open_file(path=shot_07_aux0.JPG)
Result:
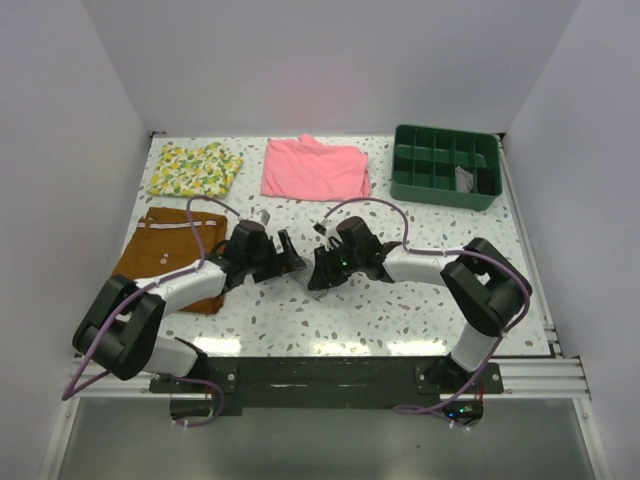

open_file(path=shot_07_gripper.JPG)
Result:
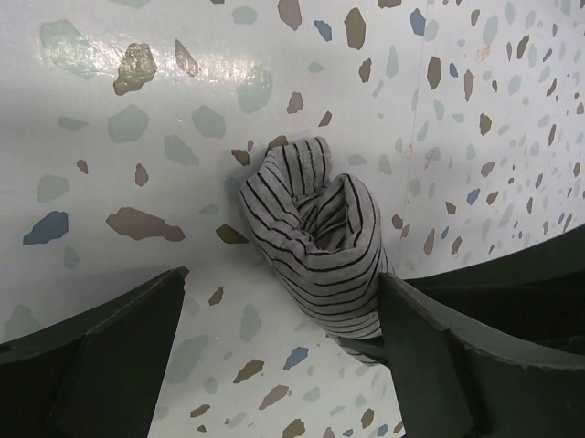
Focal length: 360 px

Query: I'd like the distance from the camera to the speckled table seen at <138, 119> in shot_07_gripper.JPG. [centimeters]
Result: Roughly 13.4 cm from the viewpoint.
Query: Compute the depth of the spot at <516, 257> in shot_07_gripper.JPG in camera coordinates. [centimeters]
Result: 15.0 cm, roughly.
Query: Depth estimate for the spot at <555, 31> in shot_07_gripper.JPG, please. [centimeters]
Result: I'd say 29.7 cm.
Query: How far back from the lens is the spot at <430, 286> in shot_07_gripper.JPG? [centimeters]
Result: Somewhere near 16.9 cm.
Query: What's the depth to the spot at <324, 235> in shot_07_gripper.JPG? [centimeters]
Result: It's about 16.1 cm away.
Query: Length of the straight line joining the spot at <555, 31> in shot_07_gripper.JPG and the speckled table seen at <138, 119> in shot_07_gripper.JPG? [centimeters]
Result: The distance is about 34.4 cm.
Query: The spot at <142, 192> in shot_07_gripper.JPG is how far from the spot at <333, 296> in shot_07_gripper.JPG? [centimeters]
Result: They're about 8.7 cm apart.
